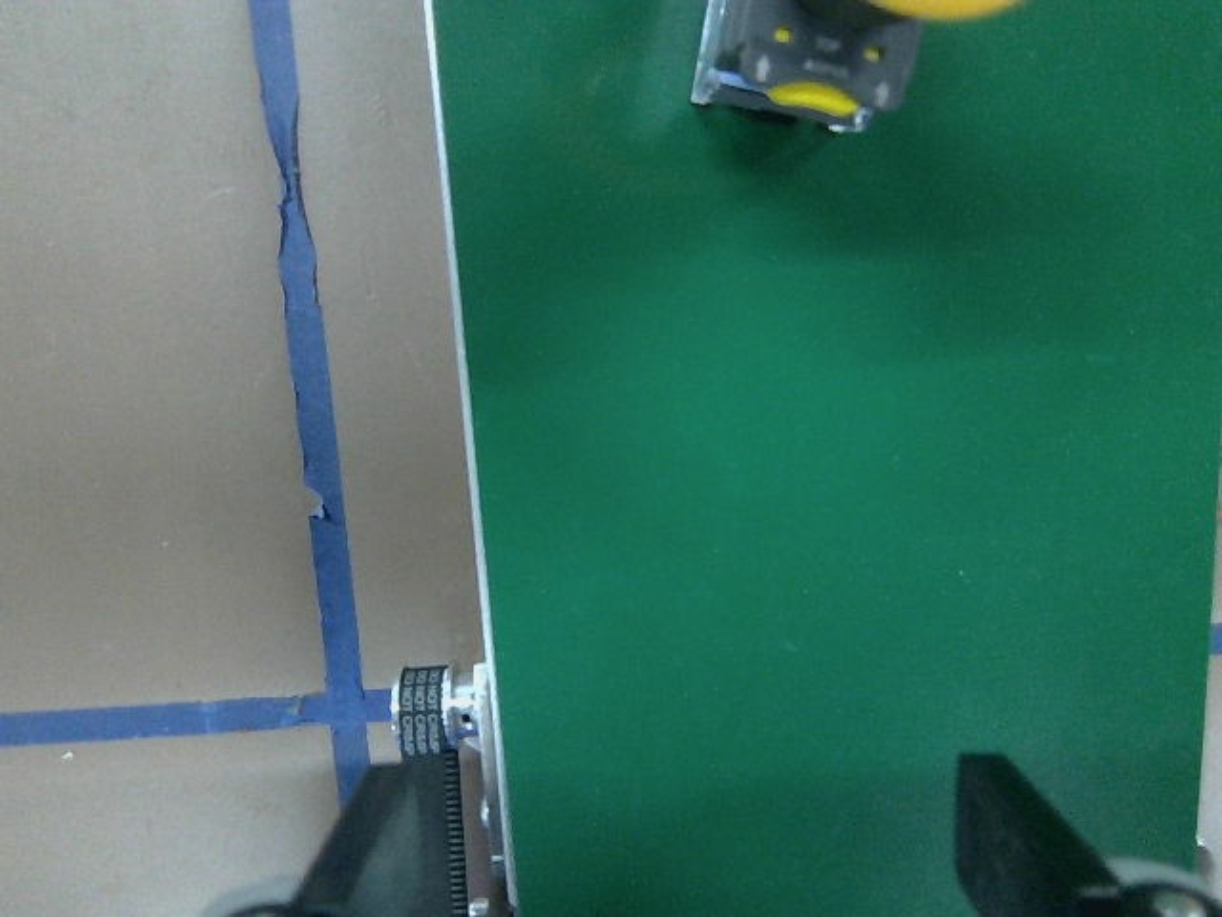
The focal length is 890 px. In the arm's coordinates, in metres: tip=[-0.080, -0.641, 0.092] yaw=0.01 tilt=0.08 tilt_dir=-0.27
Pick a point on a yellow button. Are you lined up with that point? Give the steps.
Yellow button: pixel (816, 98)
Where the gripper would land: (667, 733)
Gap right in the image: about 0.022 m
Gap up in the image: about 0.117 m
Image right, in the arm's axes = (cos(yaw), sin(yaw)) = (cos(0.01), sin(0.01)) = (1.000, 0.010)
Image up, in the arm's axes = (-sin(yaw), cos(yaw)) = (-0.010, 1.000)
Move = gap right * image right + gap up * image up = 0.022 * (1.000, 0.010) + 0.117 * (-0.010, 1.000) = (0.021, 0.117) m
New position = tip + move = (-0.080, -0.641) + (0.021, 0.117) = (-0.059, -0.524) m
Length of the move = sqrt(0.021^2 + 0.117^2) = 0.119 m
Lined up (within 0.02 m)? 0.119 >= 0.02, so no
